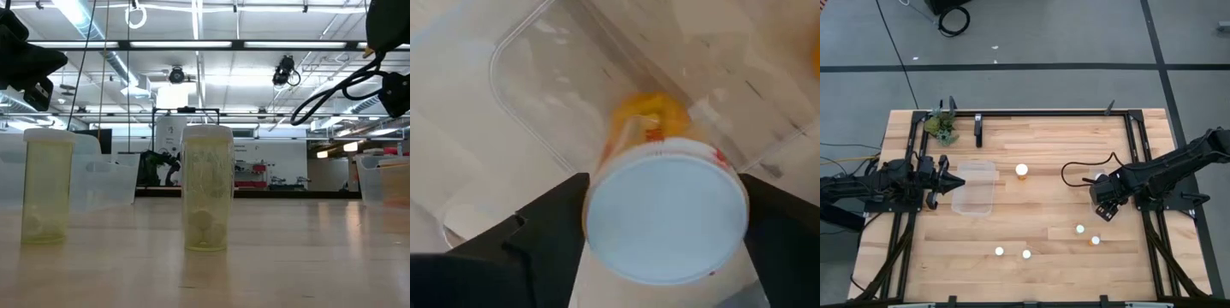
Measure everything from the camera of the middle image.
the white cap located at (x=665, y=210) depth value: 9 centimetres
